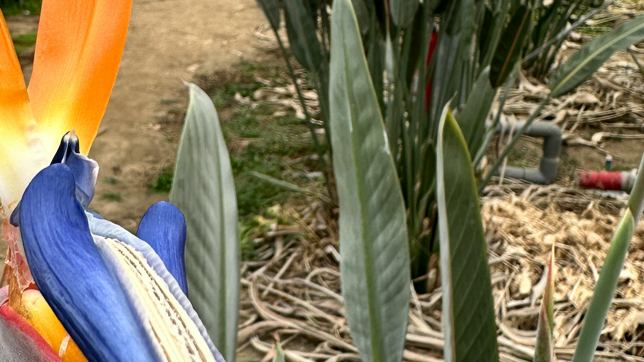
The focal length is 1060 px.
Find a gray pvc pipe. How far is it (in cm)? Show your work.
Position in the image: (546, 155)
Edge pixels: (529, 124), (545, 183)
Size in the image = √((545 − 529)² + (183 − 124)²) = 61 px
True size ≈ 18.4 cm
Distance from the camera = focal length × true size ÷ size in the image = 1060 × 18.4 ÷ 61 = 319.7 cm
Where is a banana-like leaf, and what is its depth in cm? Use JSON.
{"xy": [368, 205], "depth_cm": 103.0}
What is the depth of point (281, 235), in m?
2.933
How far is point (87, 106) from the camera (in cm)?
76.9
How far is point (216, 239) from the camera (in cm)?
98.6
